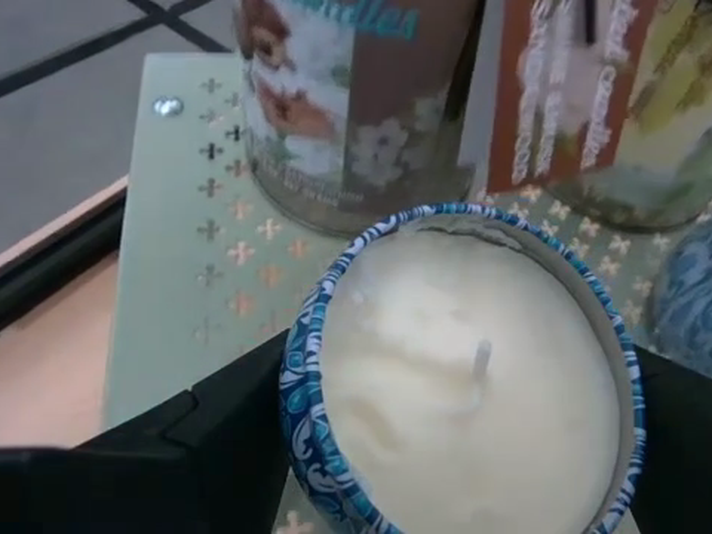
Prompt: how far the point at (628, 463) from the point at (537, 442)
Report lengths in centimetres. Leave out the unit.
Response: 1.4

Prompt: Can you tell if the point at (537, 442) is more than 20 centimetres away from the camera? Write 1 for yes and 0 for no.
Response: 0

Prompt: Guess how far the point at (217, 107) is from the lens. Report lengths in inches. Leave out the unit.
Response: 6.9

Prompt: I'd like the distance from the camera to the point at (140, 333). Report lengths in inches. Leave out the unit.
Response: 5.1

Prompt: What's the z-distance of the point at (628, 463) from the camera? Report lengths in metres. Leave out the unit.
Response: 0.072

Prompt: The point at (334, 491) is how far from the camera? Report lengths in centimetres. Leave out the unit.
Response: 7.1

